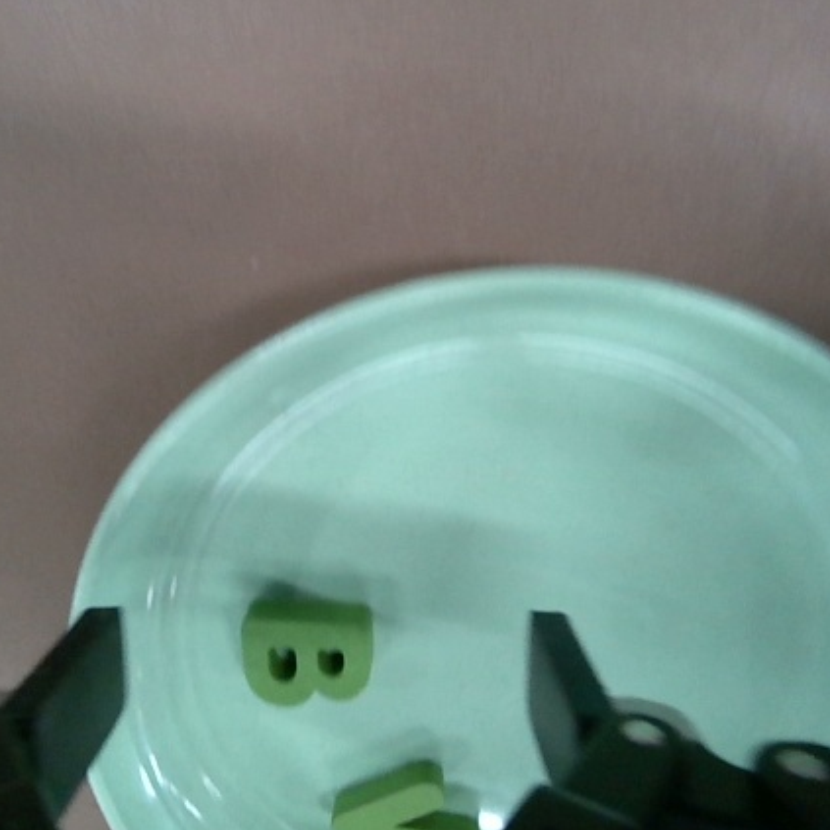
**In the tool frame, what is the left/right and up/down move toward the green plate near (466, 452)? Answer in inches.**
It's 1.2 inches to the right and 1.7 inches up.

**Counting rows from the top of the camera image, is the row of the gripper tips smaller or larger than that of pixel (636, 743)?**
The row number is smaller for the gripper tips.

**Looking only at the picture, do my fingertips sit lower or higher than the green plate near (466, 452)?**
In the picture, the fingertips appear lower than the green plate near (466, 452).

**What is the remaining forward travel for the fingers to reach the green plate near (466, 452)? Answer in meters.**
0.010 meters ahead.

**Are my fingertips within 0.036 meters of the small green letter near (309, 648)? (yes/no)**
yes

